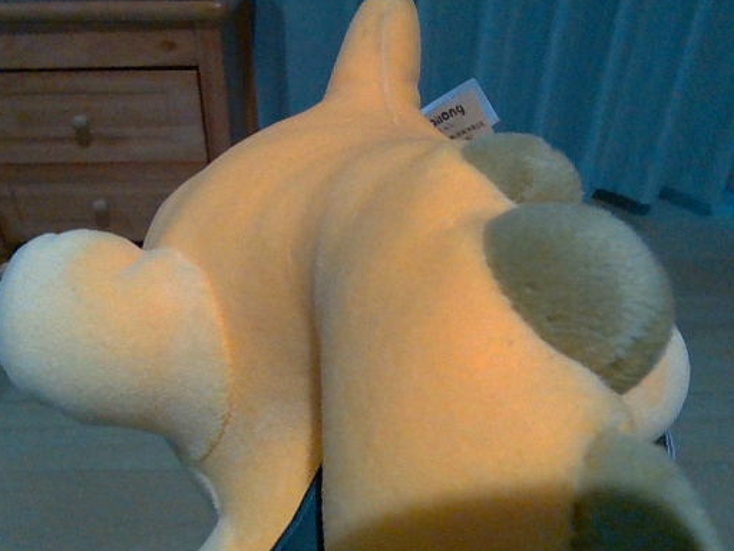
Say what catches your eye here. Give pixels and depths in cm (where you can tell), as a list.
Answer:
- plush [379,306]: 7.2 cm
- white label [460,111]

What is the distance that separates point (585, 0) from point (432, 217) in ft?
4.352

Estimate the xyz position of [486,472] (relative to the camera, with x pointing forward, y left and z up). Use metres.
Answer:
(0.053, -0.011, -0.018)

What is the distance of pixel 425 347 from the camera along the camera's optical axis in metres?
0.063

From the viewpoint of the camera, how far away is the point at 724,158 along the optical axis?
1.253 m

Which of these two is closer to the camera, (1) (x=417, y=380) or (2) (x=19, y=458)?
(1) (x=417, y=380)

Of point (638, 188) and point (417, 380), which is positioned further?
point (638, 188)

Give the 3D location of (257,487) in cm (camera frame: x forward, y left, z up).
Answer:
(12.1, 2.3, -4.5)

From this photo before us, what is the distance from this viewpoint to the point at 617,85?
124.6 centimetres

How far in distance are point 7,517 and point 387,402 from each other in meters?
0.798

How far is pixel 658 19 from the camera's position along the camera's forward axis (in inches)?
46.33

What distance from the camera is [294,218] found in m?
0.113

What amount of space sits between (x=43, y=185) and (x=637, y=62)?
3.978 feet

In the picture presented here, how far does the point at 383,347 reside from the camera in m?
0.068

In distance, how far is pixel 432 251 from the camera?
0.229 ft

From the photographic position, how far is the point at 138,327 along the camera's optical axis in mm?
117

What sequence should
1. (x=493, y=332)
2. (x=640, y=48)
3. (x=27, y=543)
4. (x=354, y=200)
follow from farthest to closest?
(x=640, y=48)
(x=27, y=543)
(x=354, y=200)
(x=493, y=332)

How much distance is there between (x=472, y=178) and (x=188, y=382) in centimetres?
7.5
